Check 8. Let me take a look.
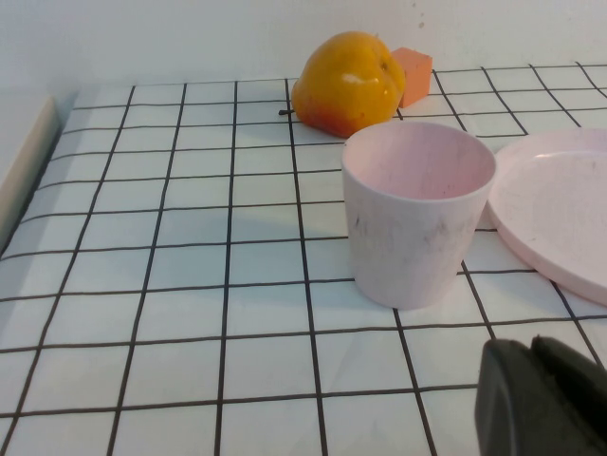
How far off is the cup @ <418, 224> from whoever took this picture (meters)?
approximately 0.273 metres
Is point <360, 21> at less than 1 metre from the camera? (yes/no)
yes
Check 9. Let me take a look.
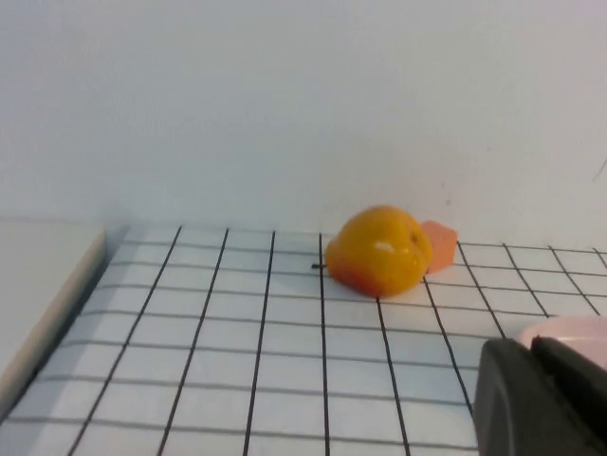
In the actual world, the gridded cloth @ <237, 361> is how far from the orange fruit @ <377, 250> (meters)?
approximately 0.145 metres
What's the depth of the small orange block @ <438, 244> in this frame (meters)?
approximately 0.537 metres
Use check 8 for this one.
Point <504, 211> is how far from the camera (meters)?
approximately 0.391 metres
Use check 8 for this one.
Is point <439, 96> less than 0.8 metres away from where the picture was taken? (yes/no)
yes
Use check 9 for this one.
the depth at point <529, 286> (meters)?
approximately 0.540 metres
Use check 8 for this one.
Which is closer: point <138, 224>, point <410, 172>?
point <410, 172>
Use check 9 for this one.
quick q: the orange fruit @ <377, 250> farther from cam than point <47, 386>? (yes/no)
yes
